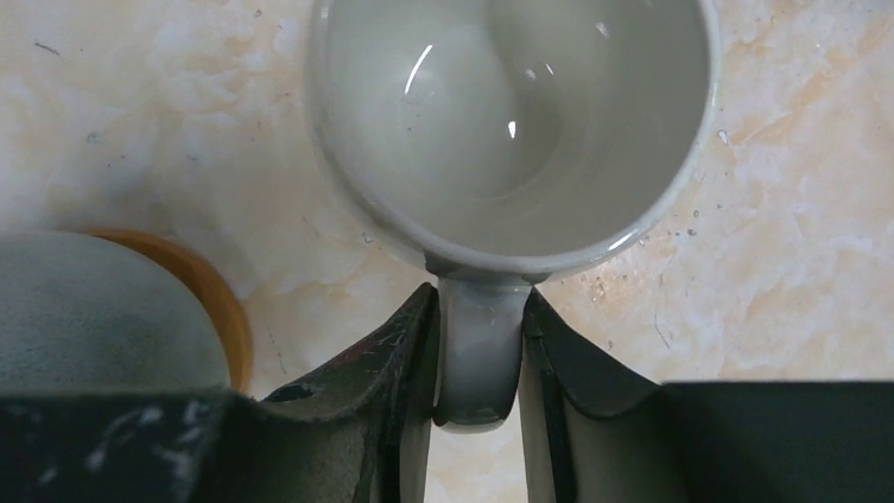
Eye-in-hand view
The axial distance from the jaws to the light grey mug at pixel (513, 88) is 0.045 m.
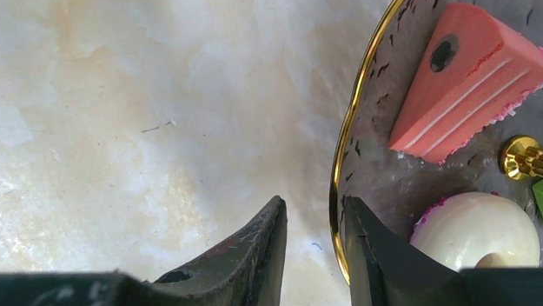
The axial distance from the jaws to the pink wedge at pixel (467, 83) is 0.040 m.
